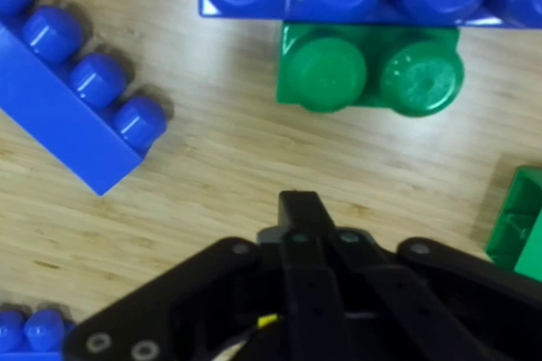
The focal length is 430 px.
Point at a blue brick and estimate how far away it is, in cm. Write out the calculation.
Position in the image: (10, 51)
Opposite edges: (5, 112), (80, 31)
Size in the image = √((80 - 5)² + (112 - 31)²) = 110 px
Real size ≈ 5.9 cm
Depth = focal length · real size / size in the image = 430 · 5.9 / 110 = 23.1 cm
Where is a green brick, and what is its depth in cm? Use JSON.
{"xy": [374, 66], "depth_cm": 16.7}
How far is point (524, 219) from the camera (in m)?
0.24
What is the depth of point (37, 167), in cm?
27.9
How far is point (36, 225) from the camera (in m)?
0.30
